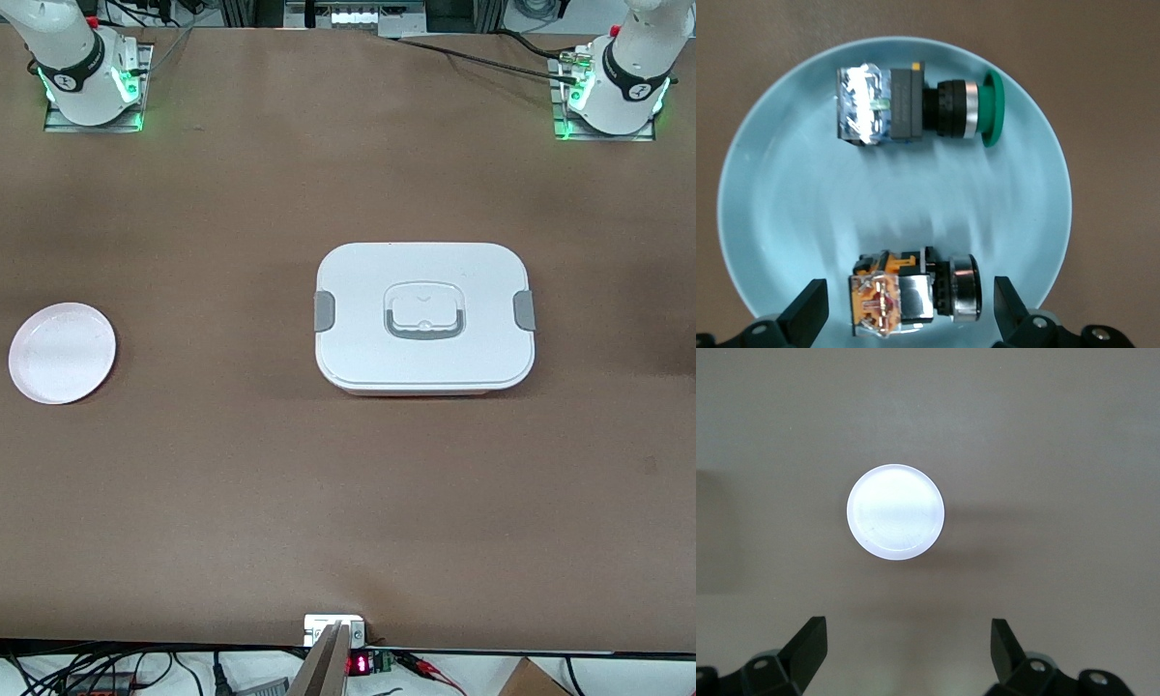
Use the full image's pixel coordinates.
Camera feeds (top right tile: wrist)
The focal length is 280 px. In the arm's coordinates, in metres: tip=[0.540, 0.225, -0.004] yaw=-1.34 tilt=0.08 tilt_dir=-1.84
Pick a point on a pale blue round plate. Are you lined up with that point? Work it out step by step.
Pale blue round plate: at (775, 217)
Where the gripper would land: (912, 283)
Gap right in the picture ≈ -0.077 m
Gap up in the picture ≈ 0.041 m
Picture right, in the arm's axes = (cos(yaw), sin(yaw)) = (cos(-1.34), sin(-1.34)) = (0.229, -0.973)
Picture up, in the arm's axes = (-sin(yaw), cos(yaw)) = (0.973, 0.229)
Move = gap right * picture right + gap up * picture up = -0.077 * (0.229, -0.973) + 0.041 * (0.973, 0.229) = (0.022, 0.084) m
Goal = tip + move = (0.540, 0.225) + (0.022, 0.084) = (0.562, 0.309) m
Length of the move = sqrt(0.022^2 + 0.084^2) = 0.087 m
Lined up (within 0.02 m)? 0.087 >= 0.02, so no
